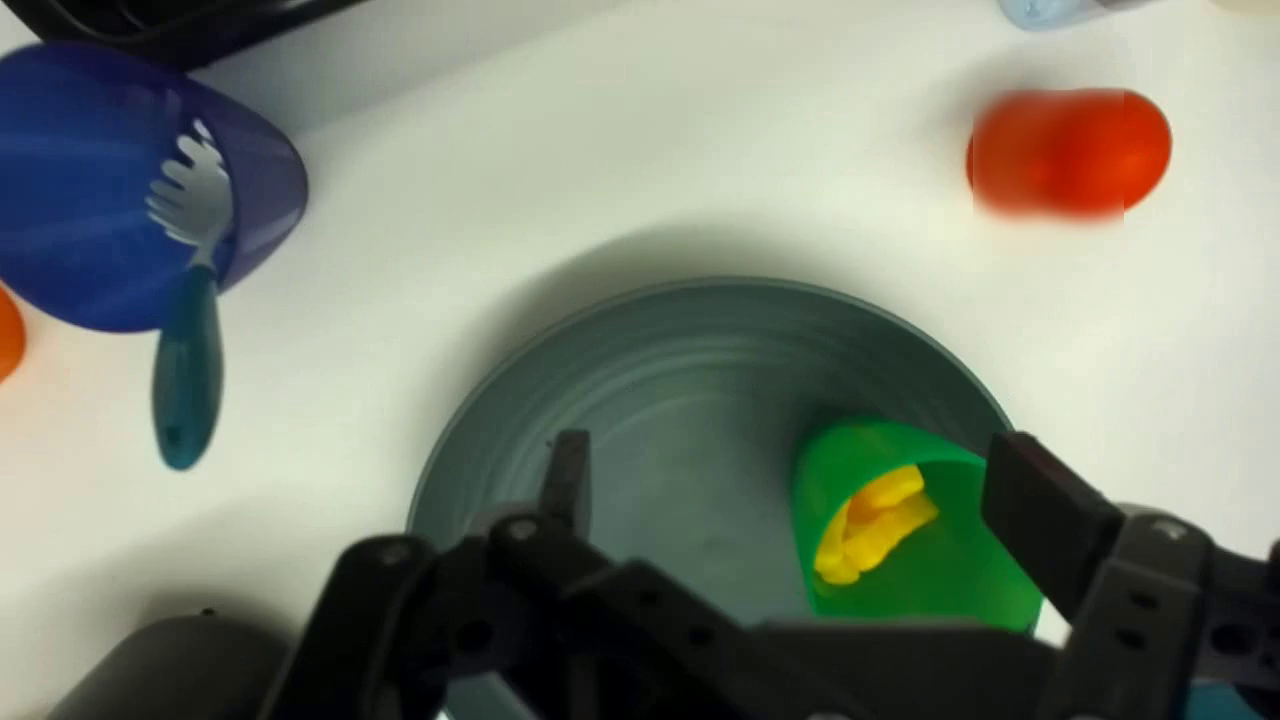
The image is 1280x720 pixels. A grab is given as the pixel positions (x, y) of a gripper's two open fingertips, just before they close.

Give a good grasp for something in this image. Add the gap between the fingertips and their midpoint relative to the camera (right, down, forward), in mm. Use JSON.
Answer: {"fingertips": [[1044, 250], [1079, 55]], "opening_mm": 64, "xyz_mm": [142, -70, 250]}

